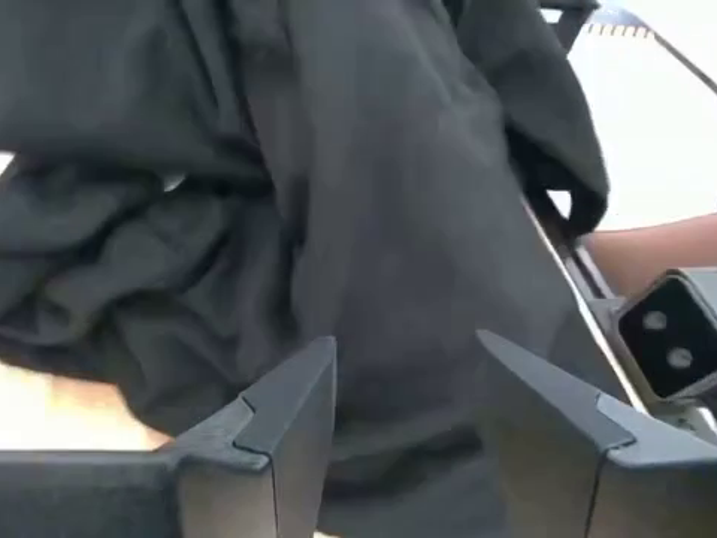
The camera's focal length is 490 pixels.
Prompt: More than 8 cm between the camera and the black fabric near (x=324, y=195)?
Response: yep

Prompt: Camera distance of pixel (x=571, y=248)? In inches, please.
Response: ~10.8 in

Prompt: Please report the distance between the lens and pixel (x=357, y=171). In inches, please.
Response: ~7.2 in

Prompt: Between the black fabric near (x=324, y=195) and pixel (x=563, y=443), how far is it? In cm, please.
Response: ~13.5 cm

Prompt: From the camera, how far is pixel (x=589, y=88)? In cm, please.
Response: ~192.7 cm

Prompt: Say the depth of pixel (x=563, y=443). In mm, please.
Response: ~65 mm

